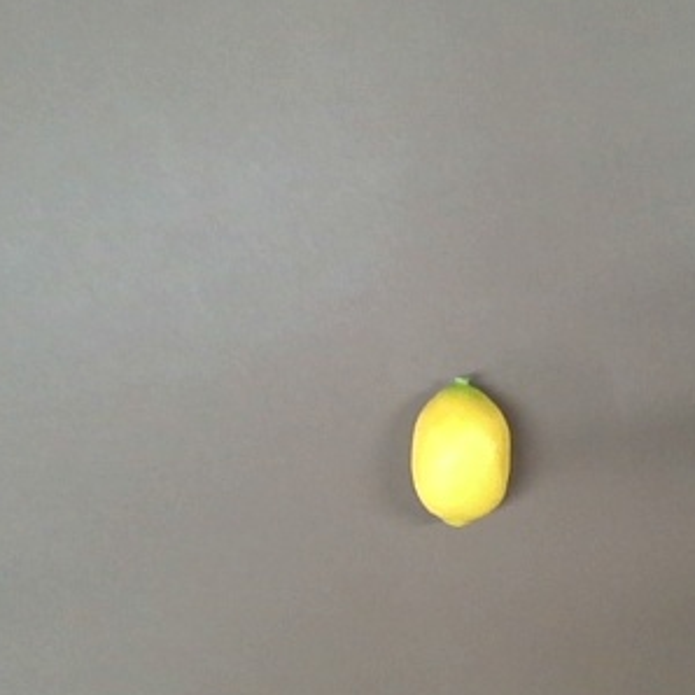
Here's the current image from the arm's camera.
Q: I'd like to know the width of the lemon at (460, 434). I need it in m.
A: ~0.058 meters.
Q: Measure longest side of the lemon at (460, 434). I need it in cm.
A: ~9.1 centimeters.
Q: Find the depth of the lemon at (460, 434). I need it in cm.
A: ~54.1 centimeters.
